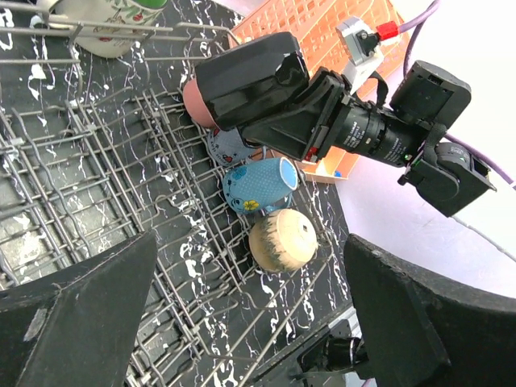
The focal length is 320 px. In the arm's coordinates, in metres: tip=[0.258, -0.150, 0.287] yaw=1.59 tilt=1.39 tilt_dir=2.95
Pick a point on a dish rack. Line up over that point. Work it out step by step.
Dish rack: pixel (86, 183)
Where the gripper would land: (50, 287)
Error right in the image ≈ 0.009 m
Error up in the image ≈ 0.121 m
Image right, in the arm's axes = (cos(yaw), sin(yaw)) = (cos(1.59), sin(1.59)) = (-0.019, 1.000)
Image up, in the arm's axes = (-sin(yaw), cos(yaw)) = (-1.000, -0.019)
Move = error right * image right + error up * image up = 0.009 * (-0.019, 1.000) + 0.121 * (-1.000, -0.019) = (-0.121, 0.007) m
New position = tip + move = (0.258, -0.150) + (-0.121, 0.007) = (0.137, -0.143) m
Length of the move = sqrt((-0.121)^2 + 0.007^2) = 0.121 m
Already lined up (within 0.02 m)? 0.121 >= 0.02, so no
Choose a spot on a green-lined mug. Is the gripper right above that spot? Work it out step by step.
Green-lined mug: pixel (139, 12)
Where the gripper would land: (50, 287)
Error right in the image ≈ -0.013 m (measured parallel to the ground, though from here the point appears right of the landing spot)
Error up in the image ≈ 0.303 m
Image right, in the arm's axes = (cos(yaw), sin(yaw)) = (cos(1.59), sin(1.59)) = (-0.019, 1.000)
Image up, in the arm's axes = (-sin(yaw), cos(yaw)) = (-1.000, -0.019)
Move = error right * image right + error up * image up = -0.013 * (-0.019, 1.000) + 0.303 * (-1.000, -0.019) = (-0.303, -0.019) m
New position = tip + move = (0.258, -0.150) + (-0.303, -0.019) = (-0.045, -0.169) m
Length of the move = sqrt((-0.303)^2 + (-0.019)^2) = 0.304 m
Lined up (within 0.02 m)? 0.304 >= 0.02, so no
